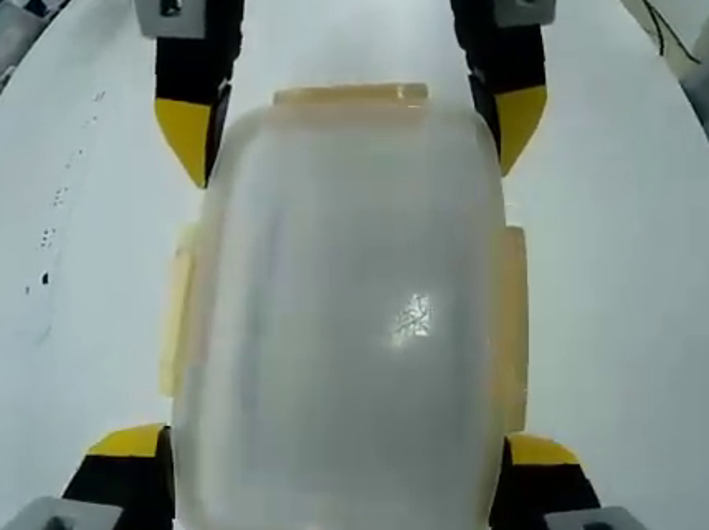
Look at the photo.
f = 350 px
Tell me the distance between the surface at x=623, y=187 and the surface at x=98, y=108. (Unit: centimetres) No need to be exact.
47
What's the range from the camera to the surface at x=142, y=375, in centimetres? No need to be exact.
18
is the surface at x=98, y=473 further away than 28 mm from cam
yes
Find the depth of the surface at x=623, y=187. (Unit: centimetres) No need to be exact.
17
